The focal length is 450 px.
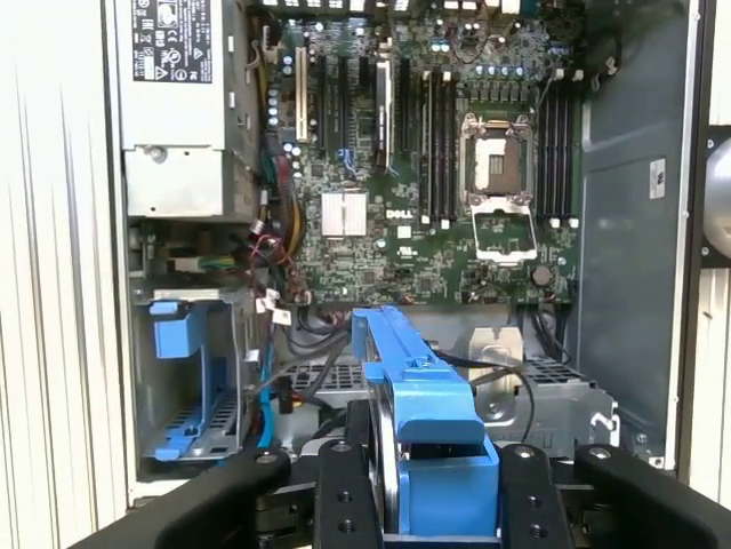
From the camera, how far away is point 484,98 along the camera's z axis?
0.457m

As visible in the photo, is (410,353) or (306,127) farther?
(306,127)

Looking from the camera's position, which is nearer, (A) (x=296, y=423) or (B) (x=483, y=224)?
(A) (x=296, y=423)

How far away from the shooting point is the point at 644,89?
377 mm

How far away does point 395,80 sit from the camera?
0.452m

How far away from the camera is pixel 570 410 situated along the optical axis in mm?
408

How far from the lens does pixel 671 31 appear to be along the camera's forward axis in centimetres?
34.0

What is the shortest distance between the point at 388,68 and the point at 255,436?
12.68 inches

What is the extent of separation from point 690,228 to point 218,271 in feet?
1.242

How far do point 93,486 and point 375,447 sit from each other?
511mm

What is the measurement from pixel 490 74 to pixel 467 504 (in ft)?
1.486

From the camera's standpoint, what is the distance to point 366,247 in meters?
0.467

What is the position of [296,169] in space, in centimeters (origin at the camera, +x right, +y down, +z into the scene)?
(-6.9, -11.2, 45.5)

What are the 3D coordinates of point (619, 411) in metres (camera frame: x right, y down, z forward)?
(0.236, 0.120, 0.415)

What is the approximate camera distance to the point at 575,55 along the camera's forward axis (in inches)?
18.19

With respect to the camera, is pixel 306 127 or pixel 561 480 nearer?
pixel 561 480

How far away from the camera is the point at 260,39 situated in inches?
16.07
